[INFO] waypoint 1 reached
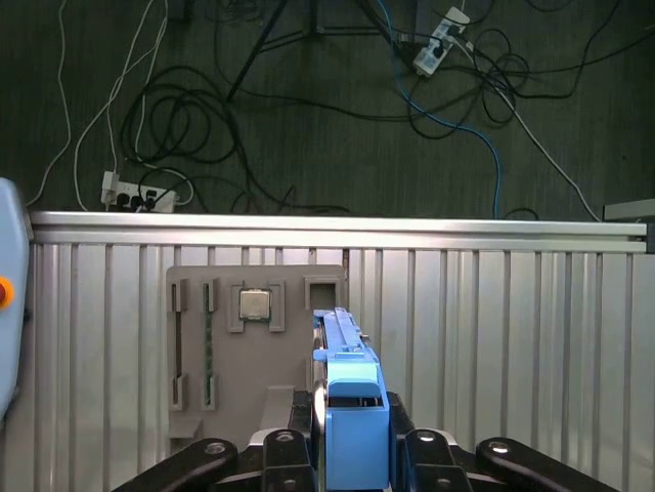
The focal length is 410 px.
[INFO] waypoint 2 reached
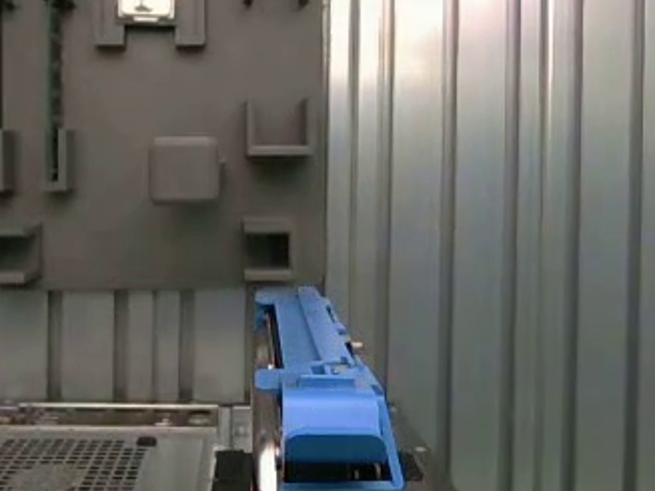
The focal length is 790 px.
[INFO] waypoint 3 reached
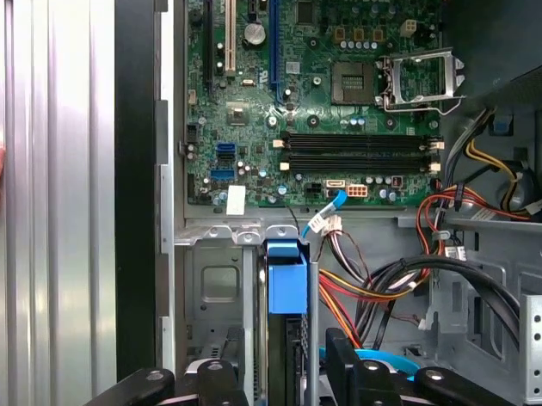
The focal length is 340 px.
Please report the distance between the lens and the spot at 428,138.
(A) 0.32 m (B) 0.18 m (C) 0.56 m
A
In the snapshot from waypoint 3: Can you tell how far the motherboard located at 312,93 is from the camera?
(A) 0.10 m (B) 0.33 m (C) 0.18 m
B
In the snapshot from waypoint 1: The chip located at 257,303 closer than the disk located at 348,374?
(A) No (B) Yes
A
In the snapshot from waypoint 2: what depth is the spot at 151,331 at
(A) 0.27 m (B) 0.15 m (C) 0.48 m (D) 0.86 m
C
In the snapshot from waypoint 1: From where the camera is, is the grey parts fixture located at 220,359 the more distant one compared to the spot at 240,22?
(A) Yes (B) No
B
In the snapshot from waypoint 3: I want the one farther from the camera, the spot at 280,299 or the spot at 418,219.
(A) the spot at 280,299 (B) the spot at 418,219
B
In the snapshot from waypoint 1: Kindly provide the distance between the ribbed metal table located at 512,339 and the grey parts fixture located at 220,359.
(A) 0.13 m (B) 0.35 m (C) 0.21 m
B
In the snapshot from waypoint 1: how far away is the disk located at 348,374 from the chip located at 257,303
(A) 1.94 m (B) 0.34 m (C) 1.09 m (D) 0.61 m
B
